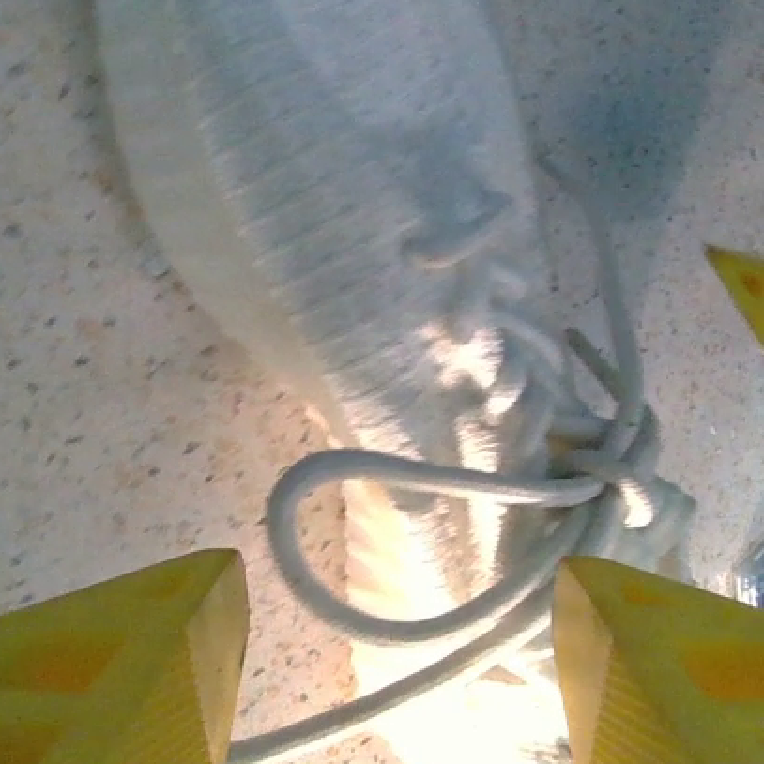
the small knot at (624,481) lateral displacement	Right 42 millimetres
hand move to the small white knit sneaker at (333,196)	Left 11 millimetres, then up 36 millimetres, then forward 51 millimetres
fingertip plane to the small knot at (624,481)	41 millimetres
